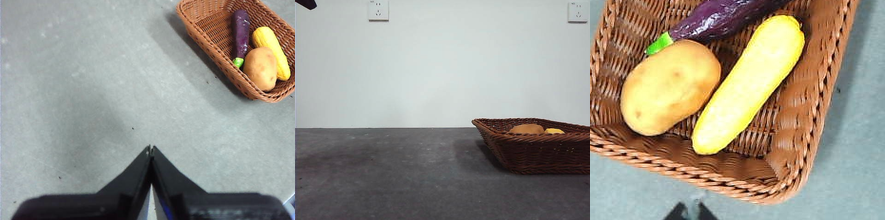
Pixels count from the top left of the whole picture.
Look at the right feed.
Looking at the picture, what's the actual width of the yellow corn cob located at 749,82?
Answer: Approximately 39 mm.
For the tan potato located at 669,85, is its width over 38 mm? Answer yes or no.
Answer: Yes
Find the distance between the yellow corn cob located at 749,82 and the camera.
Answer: Estimated at 346 mm.
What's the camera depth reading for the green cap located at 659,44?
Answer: Estimated at 377 mm.
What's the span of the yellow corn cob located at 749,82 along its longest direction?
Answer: I'd say 133 mm.
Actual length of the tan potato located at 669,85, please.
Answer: I'd guess 91 mm.
